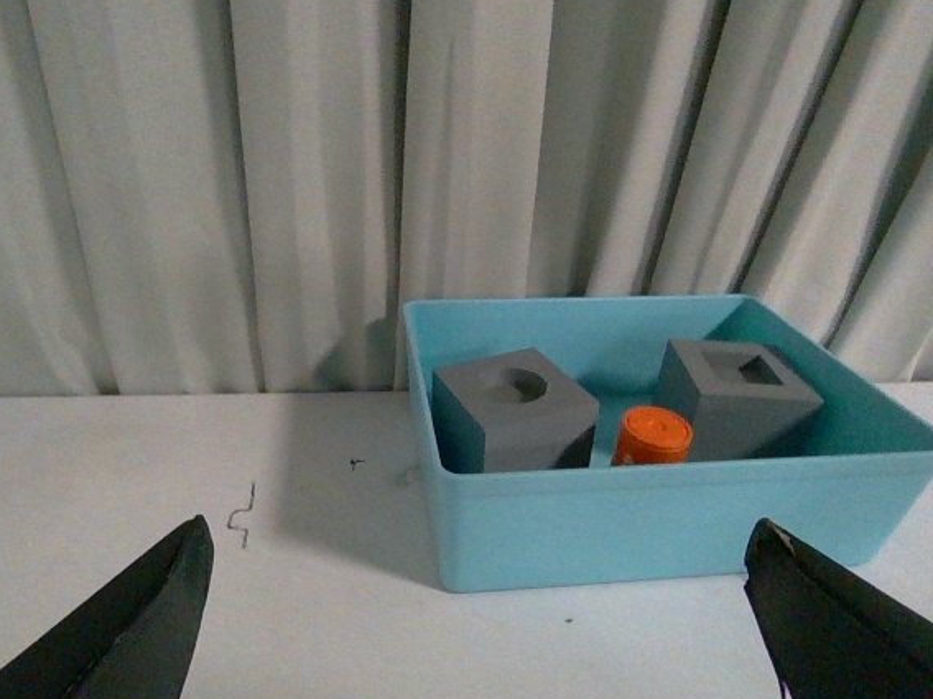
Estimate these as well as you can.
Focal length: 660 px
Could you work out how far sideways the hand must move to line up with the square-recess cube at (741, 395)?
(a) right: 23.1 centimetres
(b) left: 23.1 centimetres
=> (a) right: 23.1 centimetres
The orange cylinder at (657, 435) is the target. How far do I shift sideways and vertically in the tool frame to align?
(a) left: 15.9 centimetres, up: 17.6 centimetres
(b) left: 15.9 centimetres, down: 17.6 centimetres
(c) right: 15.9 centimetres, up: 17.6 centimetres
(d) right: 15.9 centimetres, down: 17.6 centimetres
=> (d) right: 15.9 centimetres, down: 17.6 centimetres
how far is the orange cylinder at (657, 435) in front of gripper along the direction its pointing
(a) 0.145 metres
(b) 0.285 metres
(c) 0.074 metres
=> (b) 0.285 metres
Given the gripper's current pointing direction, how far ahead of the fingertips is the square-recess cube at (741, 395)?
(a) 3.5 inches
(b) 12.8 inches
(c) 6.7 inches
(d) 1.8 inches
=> (b) 12.8 inches
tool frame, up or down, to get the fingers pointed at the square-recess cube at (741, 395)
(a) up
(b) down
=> (b) down
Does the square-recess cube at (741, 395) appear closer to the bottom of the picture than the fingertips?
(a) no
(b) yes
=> (a) no
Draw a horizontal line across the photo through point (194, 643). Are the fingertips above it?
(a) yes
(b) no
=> (a) yes
